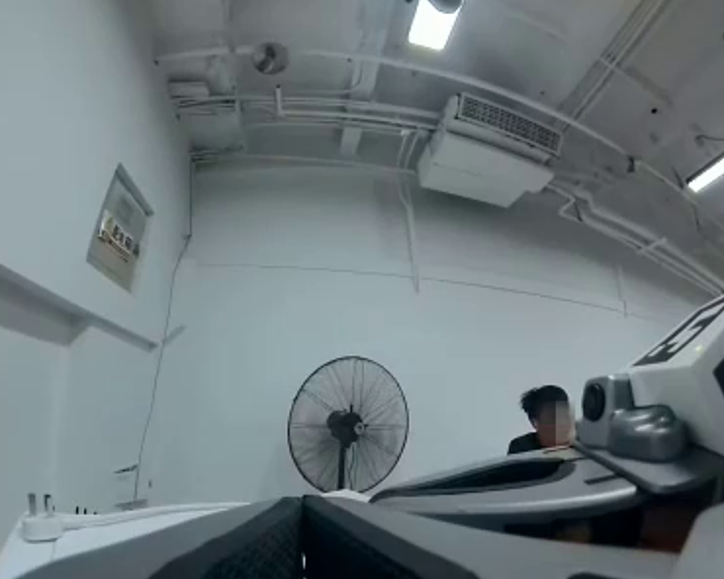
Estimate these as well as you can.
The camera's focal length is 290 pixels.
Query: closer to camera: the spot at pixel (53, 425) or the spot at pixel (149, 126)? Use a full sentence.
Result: In this photo, of the spot at pixel (53, 425) and the spot at pixel (149, 126), the one closer to the camera is the spot at pixel (53, 425).
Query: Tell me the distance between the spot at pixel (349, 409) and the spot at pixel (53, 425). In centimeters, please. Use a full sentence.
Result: The distance from the spot at pixel (349, 409) to the spot at pixel (53, 425) is 151 centimeters.
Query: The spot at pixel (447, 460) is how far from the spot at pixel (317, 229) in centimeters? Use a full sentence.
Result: As the crow flies, the spot at pixel (317, 229) to the spot at pixel (447, 460) is 191 centimeters.
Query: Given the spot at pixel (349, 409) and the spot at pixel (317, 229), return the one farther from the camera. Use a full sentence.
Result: Of the two, the spot at pixel (349, 409) and the spot at pixel (317, 229), the farther is the spot at pixel (317, 229).
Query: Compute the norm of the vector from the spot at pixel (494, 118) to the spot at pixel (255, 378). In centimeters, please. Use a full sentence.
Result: The vector from the spot at pixel (494, 118) to the spot at pixel (255, 378) has a length of 234 centimeters.
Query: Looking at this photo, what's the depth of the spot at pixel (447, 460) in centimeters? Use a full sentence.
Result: The spot at pixel (447, 460) sits 183 centimeters from the camera.
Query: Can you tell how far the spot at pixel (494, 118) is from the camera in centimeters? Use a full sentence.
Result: From the lens, the spot at pixel (494, 118) is about 192 centimeters away.
